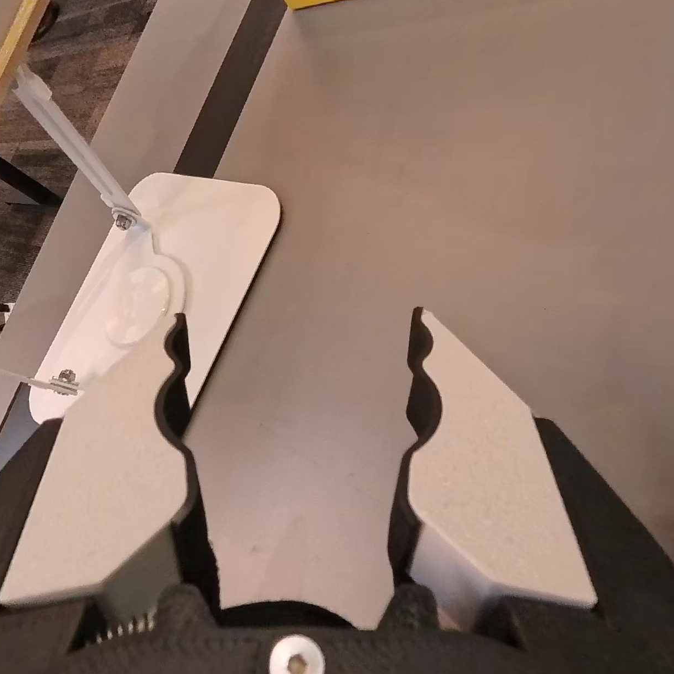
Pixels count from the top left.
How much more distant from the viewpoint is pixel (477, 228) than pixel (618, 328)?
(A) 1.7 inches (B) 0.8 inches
(A) 1.7 inches

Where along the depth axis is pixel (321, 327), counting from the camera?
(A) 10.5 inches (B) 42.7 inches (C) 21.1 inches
(A) 10.5 inches

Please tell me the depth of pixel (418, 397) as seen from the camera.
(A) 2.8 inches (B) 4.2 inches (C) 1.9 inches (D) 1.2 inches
(B) 4.2 inches

